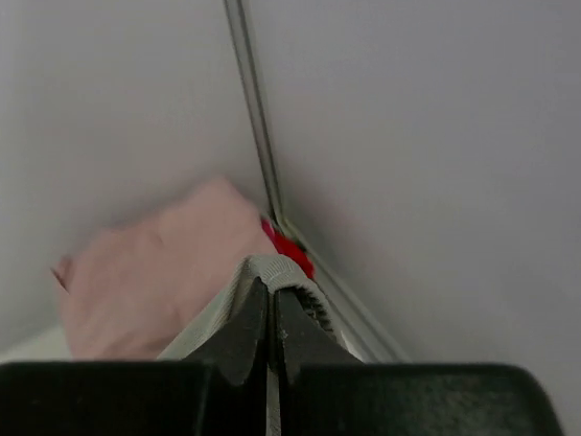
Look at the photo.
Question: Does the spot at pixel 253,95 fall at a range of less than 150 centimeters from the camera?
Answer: yes

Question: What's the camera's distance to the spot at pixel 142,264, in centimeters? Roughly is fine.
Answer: ~66 centimeters

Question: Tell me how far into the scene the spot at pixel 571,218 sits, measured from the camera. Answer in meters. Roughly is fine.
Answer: ~0.31 meters

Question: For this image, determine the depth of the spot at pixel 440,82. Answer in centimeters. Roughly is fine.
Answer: ~36 centimeters

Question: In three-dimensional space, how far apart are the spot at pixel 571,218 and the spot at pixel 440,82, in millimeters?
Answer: ~150 millimeters

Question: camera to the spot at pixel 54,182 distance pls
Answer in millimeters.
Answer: ~639 millimeters

